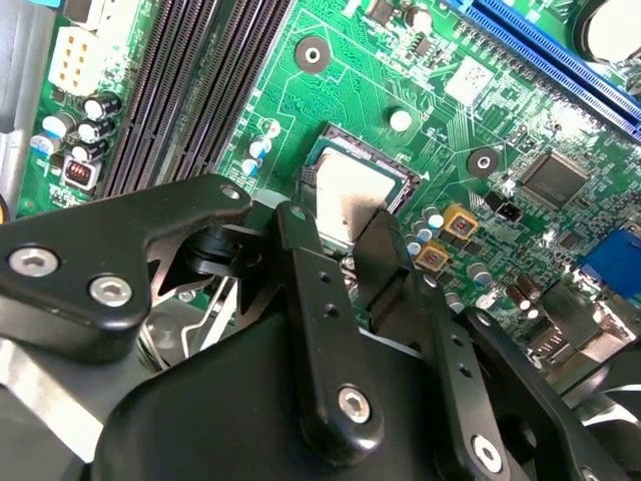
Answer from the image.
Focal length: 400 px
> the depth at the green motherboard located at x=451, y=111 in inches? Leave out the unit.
5.6
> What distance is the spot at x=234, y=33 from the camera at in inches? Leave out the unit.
5.0
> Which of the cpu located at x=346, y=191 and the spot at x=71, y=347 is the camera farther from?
cpu located at x=346, y=191
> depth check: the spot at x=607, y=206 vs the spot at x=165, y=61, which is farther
spot at x=607, y=206
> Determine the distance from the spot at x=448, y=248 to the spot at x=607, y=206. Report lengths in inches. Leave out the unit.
2.6
